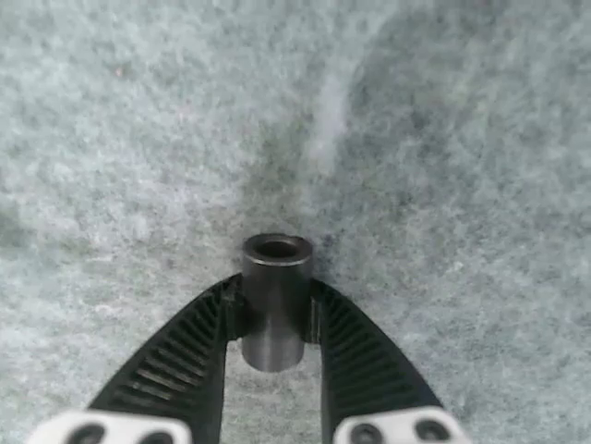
Is it more than 1.8 inches from the camera to the dark sleeve near <274, 320>? Reply YES or NO. YES
Compute the depth of the surface at <162, 241> in camera coordinates. 5 inches
What's the depth to the surface at <391, 226>? 5 inches
Range to the surface at <340, 110>? 4 inches
Order the surface at <235, 351> and the surface at <211, 298> by distance to the camera: which is closest? the surface at <211, 298>
Which of the two, the surface at <23, 425> or the surface at <566, 307>, is further from the camera? the surface at <23, 425>
How distant is the dark sleeve near <274, 320> from the surface at <23, 425>? 5 inches
